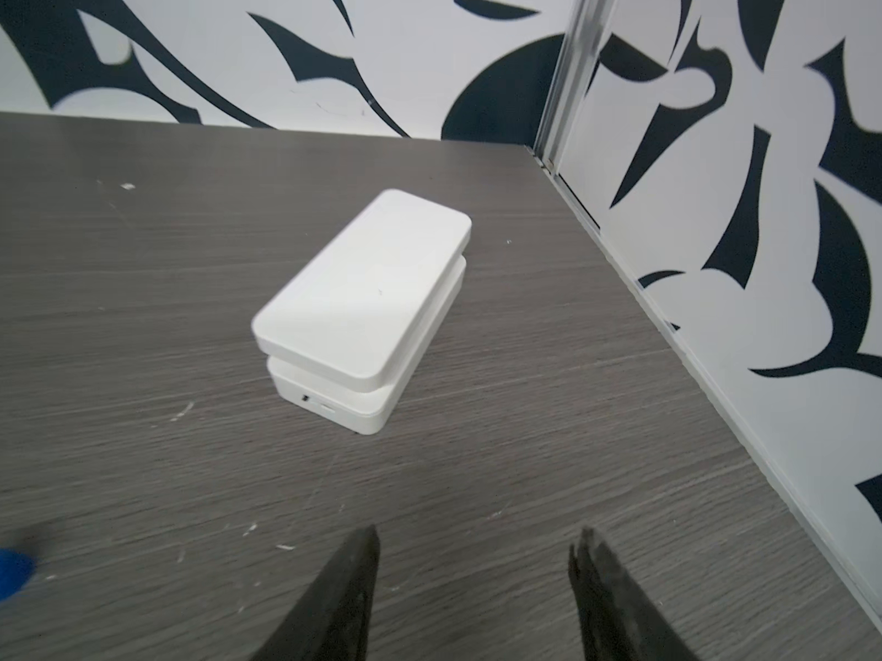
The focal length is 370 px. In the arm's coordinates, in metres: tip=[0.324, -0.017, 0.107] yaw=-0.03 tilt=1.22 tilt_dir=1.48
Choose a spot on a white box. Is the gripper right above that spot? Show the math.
White box: at (346, 329)
Going straight down, the gripper lands at: (457, 614)
Gap right in the picture ~ -0.065 m
Gap up in the picture ~ 0.097 m
Picture right, in the arm's axes = (cos(yaw), sin(yaw)) = (cos(-0.03), sin(-0.03)) = (1.000, -0.030)
Picture up, in the arm's axes = (-sin(yaw), cos(yaw)) = (0.030, 1.000)
Move = gap right * picture right + gap up * picture up = -0.065 * (1.000, -0.030) + 0.097 * (0.030, 1.000) = (-0.062, 0.099) m
New position = tip + move = (0.324, -0.017) + (-0.062, 0.099) = (0.262, 0.082) m
Length of the move = sqrt((-0.062)**2 + 0.099**2) = 0.117 m
Lined up (within 0.02 m)? 0.117 >= 0.02, so no
